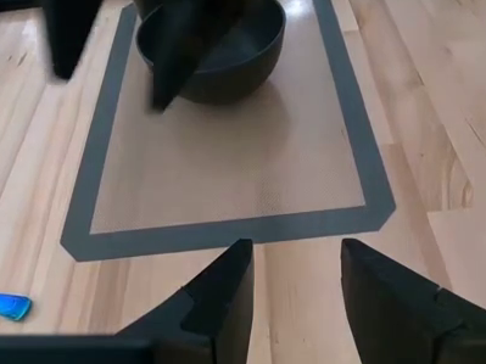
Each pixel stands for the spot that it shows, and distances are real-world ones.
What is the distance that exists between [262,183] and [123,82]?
233mm

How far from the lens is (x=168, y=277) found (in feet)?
1.06

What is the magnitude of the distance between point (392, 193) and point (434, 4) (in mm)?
309

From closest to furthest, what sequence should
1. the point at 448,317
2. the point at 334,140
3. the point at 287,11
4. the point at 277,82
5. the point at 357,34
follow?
the point at 448,317 → the point at 334,140 → the point at 277,82 → the point at 357,34 → the point at 287,11

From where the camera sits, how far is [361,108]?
40.5cm

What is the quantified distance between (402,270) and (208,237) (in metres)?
0.27

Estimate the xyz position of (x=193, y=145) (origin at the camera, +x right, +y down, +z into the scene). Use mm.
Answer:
(-49, -37, 405)

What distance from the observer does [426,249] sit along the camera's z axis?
304mm

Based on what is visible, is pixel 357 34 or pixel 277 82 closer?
pixel 277 82

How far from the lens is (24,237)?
1.199ft

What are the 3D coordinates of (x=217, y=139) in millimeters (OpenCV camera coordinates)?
(-25, -43, 406)

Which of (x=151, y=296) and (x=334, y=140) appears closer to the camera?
(x=151, y=296)

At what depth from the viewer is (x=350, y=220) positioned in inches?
12.95

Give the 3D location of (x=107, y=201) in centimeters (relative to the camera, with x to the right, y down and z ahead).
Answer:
(-12.6, 1.9, 37.7)

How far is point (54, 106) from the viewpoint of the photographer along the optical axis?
0.47 meters

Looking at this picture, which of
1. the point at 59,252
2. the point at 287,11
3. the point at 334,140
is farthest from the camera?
the point at 287,11

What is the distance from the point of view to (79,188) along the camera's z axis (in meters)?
0.39

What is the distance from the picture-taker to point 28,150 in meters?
0.43

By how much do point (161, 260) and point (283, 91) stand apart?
22.7 centimetres

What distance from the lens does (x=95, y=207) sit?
37.5 centimetres

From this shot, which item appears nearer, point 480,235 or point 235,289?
point 235,289

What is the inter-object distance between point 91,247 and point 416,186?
0.29 metres

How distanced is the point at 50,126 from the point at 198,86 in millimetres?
199
